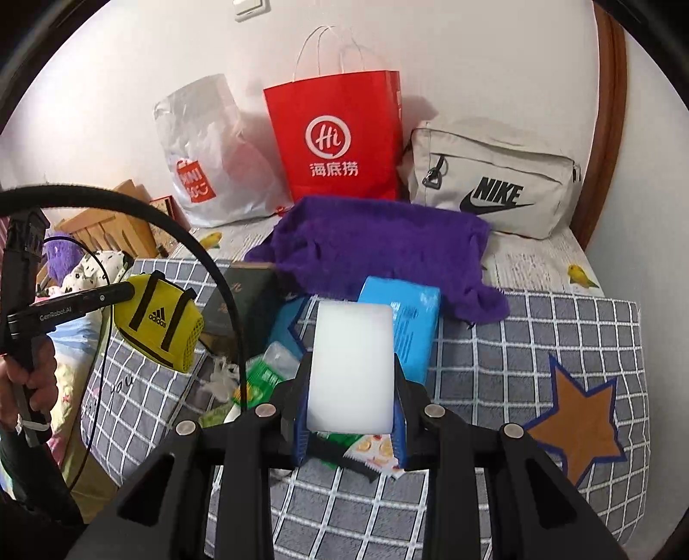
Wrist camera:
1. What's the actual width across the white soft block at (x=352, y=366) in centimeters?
3.0 cm.
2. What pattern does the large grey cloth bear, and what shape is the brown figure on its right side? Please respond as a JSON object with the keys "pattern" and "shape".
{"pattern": "white grid", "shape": "star"}
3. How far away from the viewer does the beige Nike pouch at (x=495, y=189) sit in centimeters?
38.4 cm.
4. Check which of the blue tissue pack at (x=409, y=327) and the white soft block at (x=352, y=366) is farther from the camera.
The blue tissue pack.
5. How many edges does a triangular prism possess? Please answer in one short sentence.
A triangular prism possesses nine edges.
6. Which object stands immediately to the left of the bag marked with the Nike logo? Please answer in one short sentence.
A red paper bag with white lettering stands immediately to its left.
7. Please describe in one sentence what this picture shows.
The picture shows a gripper's view of a surface covered with patterned cloth, on which several bags, a purple cloth and assorted packages are arranged, while a second gripper on the left holds a small yellow bag.
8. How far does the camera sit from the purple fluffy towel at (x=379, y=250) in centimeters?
41.9 cm.
